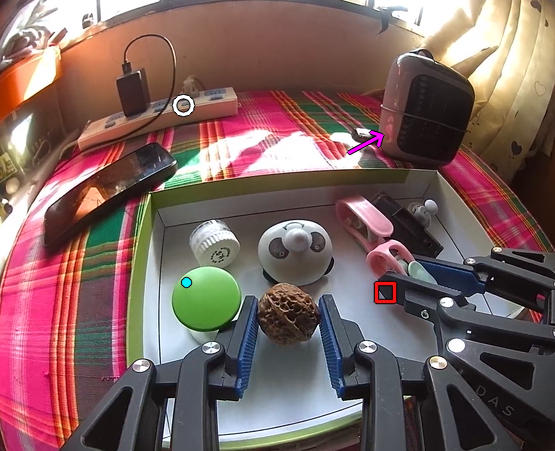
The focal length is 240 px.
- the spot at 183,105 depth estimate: 28.5 centimetres
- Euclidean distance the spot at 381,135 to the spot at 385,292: 19.6 centimetres
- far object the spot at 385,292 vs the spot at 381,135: the spot at 381,135
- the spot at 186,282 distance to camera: 10.3 centimetres
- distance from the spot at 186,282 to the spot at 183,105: 28.3 centimetres
